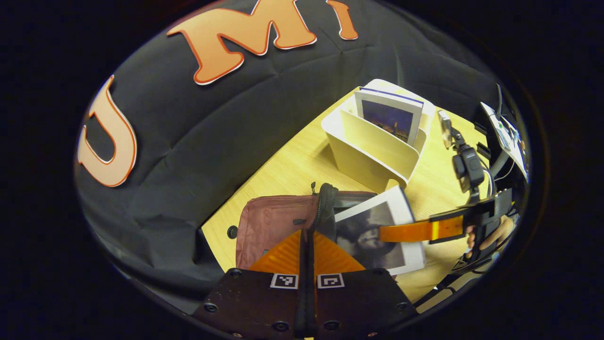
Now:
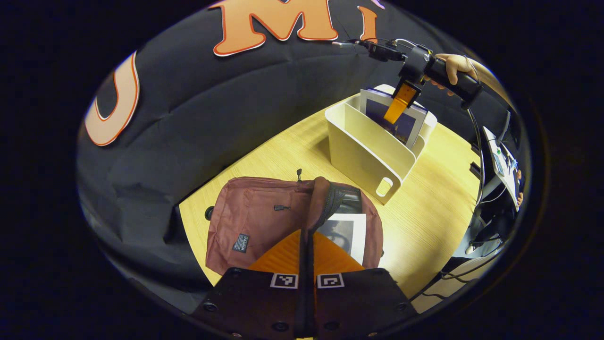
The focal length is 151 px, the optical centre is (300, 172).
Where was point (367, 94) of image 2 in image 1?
[361, 95]
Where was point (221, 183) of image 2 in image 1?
[238, 204]
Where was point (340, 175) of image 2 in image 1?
[349, 180]
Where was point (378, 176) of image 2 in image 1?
[384, 178]
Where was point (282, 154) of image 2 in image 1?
[290, 166]
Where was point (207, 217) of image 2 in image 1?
[230, 236]
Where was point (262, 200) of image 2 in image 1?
[281, 216]
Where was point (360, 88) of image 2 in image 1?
[353, 87]
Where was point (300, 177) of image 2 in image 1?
[314, 190]
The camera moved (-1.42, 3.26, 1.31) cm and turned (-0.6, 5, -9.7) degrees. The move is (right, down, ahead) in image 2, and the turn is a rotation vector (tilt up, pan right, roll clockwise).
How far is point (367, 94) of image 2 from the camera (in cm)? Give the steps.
Same point in image 1: (361, 95)
Lens distortion: too large to triangulate
Depth: about 29.3 cm
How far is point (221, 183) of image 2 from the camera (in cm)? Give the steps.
Same point in image 1: (238, 204)
Lens distortion: too large to triangulate
Depth: about 48.0 cm
